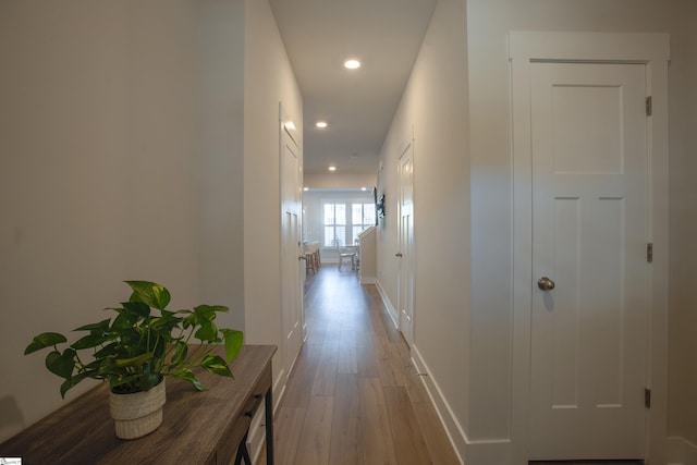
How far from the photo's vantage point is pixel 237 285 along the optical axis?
58.7 inches

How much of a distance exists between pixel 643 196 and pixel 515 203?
0.65 metres

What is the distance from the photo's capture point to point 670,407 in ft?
5.08

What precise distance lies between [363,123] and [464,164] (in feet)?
9.79

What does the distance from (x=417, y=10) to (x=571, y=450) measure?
8.93 feet

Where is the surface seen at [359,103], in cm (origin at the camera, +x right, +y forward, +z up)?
(13, 361, 152)

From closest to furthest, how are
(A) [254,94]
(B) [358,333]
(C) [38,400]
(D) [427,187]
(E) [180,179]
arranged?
(C) [38,400]
(E) [180,179]
(A) [254,94]
(D) [427,187]
(B) [358,333]

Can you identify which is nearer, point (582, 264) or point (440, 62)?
point (582, 264)

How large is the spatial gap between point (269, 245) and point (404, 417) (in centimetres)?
140

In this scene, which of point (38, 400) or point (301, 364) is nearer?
point (38, 400)

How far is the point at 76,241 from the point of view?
0.89 meters

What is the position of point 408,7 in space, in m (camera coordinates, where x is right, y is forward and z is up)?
(0.40, 2.03, 1.49)

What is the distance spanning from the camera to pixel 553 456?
1.54 metres

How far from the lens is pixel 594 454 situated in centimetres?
156

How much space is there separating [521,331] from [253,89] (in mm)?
1856

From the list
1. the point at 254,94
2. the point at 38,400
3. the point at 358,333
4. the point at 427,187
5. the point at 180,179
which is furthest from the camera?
the point at 358,333

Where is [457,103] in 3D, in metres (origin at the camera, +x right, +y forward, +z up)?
(0.58, 1.63, 0.69)

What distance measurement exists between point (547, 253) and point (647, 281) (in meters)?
0.53

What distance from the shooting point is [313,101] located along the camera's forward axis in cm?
351

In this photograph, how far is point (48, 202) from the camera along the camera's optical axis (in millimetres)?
798

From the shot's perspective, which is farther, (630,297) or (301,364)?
(301,364)

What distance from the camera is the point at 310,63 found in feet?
8.91

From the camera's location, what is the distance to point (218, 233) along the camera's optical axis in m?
1.51
